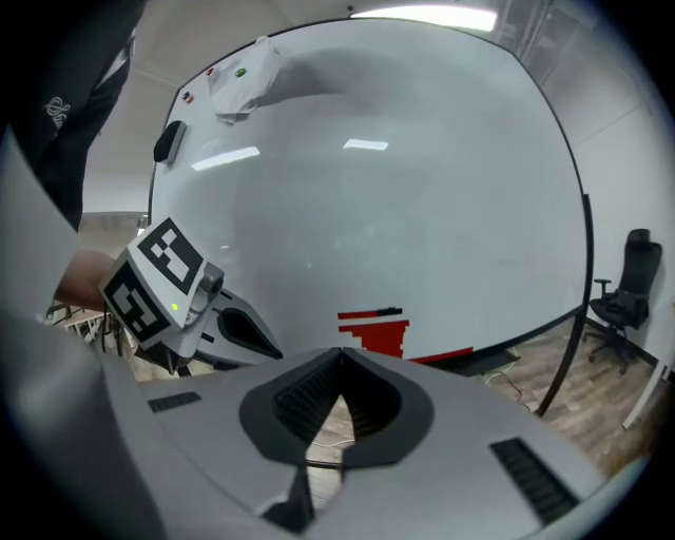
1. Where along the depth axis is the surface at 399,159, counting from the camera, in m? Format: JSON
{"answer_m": 0.193}
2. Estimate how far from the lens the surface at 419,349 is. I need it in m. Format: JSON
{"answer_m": 0.222}
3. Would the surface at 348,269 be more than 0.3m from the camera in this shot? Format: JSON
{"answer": false}
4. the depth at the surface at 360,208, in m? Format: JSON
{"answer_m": 0.207}
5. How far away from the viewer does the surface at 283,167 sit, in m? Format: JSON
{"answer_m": 0.210}
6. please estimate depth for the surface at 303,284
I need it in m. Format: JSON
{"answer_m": 0.228}
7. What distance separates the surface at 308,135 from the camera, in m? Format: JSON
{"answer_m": 0.200}
